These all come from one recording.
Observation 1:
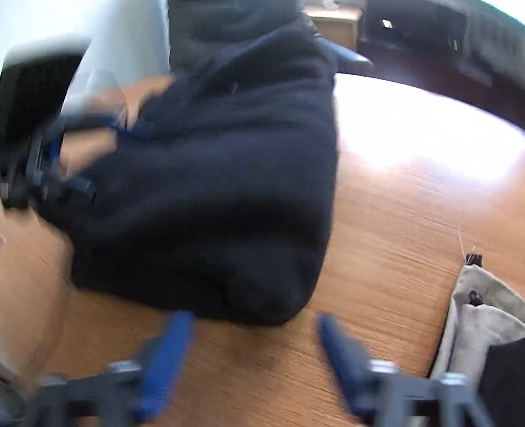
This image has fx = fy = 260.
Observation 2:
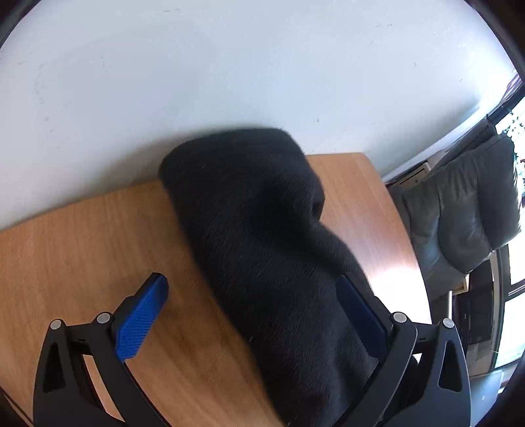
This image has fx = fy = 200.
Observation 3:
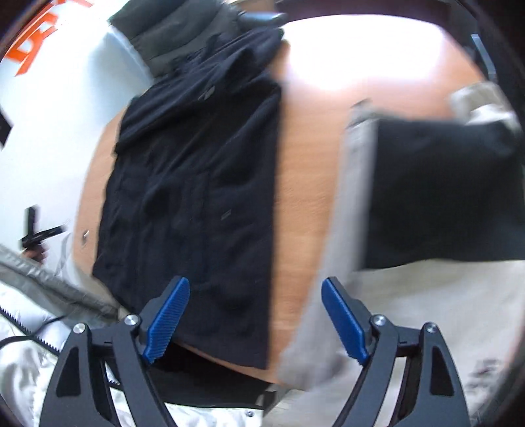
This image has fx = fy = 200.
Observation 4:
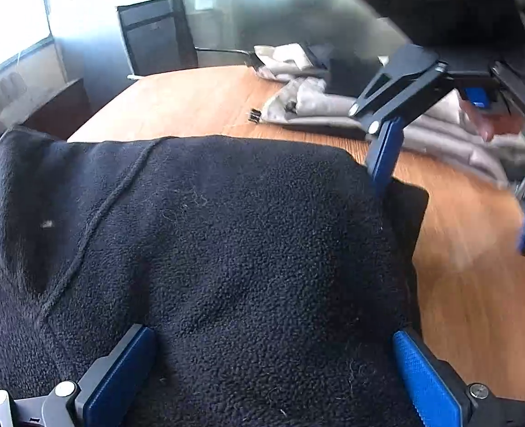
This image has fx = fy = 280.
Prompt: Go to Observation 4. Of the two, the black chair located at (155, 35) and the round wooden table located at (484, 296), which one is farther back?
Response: the black chair

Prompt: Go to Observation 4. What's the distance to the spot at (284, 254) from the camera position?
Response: around 11.7 cm

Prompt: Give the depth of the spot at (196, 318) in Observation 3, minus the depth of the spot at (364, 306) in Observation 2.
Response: 18.3 cm

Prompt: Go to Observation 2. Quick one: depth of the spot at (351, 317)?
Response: around 9.2 cm

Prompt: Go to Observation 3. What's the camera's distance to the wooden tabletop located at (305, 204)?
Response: around 23.2 cm

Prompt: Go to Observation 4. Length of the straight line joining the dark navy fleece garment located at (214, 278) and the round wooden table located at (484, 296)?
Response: around 20.7 cm

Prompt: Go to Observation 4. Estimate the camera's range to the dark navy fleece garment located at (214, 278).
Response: around 11.9 cm

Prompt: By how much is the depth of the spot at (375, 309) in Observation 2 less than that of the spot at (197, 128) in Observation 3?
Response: 24.0 cm

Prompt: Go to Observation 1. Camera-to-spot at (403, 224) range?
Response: around 27.1 cm

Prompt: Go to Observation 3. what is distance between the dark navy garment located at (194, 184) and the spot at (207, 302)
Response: around 17.9 cm

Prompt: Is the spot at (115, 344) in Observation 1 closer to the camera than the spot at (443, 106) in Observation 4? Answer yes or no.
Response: yes

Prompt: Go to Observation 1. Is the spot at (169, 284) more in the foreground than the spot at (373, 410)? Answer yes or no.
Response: no

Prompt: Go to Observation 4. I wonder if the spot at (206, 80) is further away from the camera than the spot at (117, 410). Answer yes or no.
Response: yes

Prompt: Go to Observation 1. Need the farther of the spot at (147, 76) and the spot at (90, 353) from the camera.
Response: the spot at (147, 76)

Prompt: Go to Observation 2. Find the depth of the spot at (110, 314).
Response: around 6.5 cm

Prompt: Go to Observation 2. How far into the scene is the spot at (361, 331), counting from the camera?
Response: around 7.8 cm

